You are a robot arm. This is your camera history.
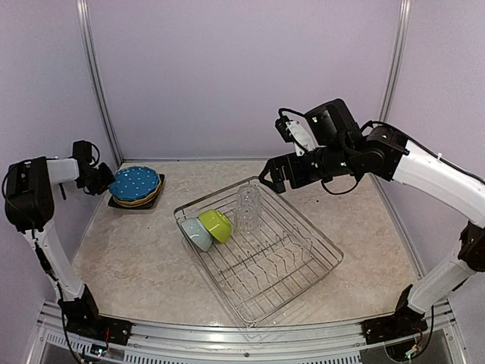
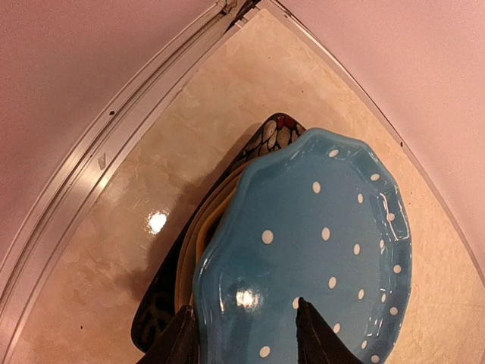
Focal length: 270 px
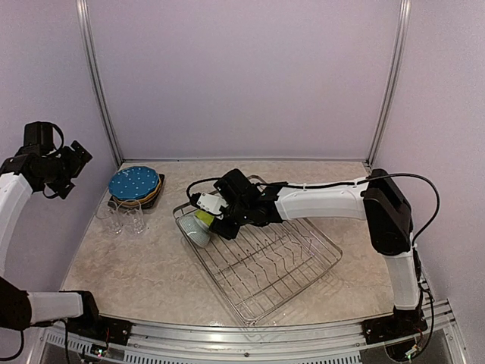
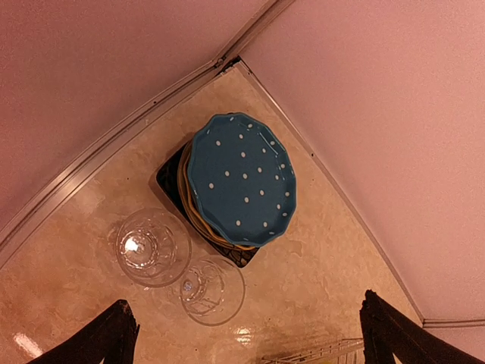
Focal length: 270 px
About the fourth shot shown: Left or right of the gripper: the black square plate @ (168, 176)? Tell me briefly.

Left, that's it.

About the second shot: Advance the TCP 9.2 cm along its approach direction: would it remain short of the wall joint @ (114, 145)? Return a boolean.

True

